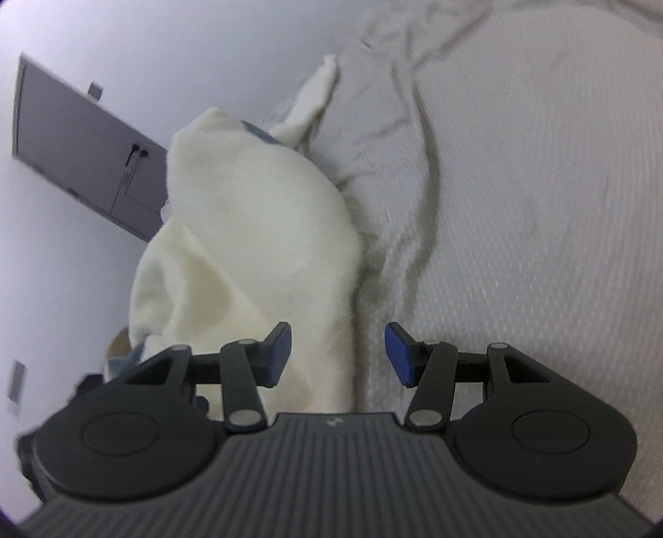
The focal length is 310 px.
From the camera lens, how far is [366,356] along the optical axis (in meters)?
0.187

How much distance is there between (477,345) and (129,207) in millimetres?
2208

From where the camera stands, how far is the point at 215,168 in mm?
307

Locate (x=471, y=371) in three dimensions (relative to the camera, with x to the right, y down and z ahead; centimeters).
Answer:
(4.2, 3.4, 8.6)

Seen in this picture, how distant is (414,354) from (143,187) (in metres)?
1.972

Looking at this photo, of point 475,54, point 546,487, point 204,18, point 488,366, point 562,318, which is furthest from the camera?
point 204,18

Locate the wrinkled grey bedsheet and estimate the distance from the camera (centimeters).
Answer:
(518, 207), 15.1 centimeters

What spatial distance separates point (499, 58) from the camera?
0.663 feet

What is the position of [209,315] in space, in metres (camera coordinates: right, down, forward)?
(-0.125, 0.053, 0.282)

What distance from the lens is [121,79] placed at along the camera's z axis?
0.995 m

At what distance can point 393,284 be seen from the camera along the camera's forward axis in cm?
19.4

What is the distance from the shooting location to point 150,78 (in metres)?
1.024

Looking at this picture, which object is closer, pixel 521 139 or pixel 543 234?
pixel 543 234

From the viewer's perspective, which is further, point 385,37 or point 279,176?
point 385,37

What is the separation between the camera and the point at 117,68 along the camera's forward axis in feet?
3.102

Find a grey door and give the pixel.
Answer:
(79,145)

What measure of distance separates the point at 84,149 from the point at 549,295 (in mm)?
2113

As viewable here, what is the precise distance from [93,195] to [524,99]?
2362 mm

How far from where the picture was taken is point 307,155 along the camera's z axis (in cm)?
37.3
